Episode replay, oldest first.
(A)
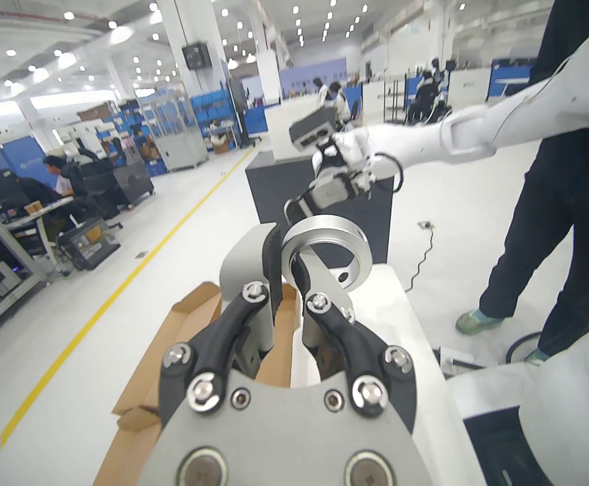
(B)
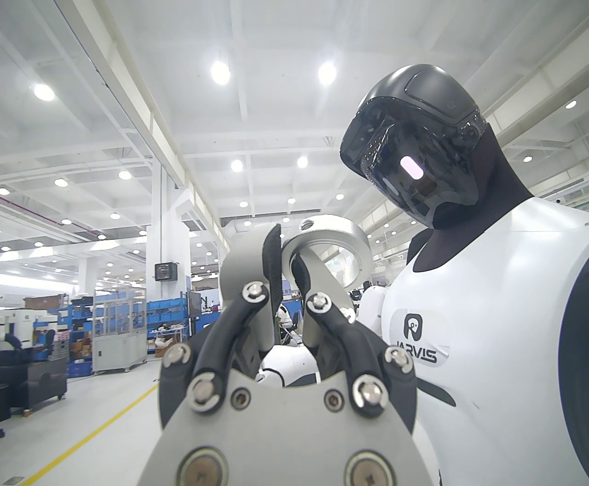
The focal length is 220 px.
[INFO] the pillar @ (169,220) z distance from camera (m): 6.27
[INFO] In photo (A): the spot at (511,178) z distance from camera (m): 2.52
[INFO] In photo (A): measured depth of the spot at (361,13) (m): 5.72
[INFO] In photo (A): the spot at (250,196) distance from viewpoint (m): 3.38
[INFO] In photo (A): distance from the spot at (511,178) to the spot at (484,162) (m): 0.67
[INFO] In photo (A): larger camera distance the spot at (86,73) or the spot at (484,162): spot at (86,73)
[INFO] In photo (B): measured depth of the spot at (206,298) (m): 8.07
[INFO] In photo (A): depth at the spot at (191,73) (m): 4.96
